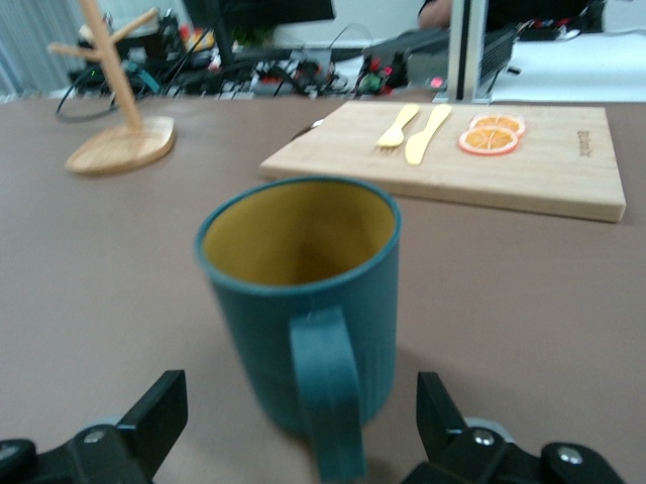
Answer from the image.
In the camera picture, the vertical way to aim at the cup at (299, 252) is up.
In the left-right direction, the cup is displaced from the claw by 0.4 centimetres left.
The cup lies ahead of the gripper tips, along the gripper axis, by 4.3 centimetres.
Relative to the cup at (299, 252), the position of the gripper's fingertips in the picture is lower.
